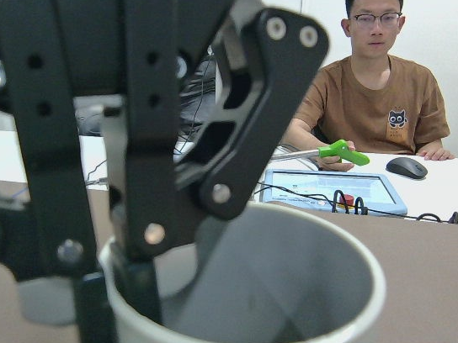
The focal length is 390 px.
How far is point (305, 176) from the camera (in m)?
0.99
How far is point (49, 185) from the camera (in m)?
0.09
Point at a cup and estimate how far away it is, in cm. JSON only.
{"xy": [274, 284], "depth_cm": 15.5}
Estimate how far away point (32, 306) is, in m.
0.09
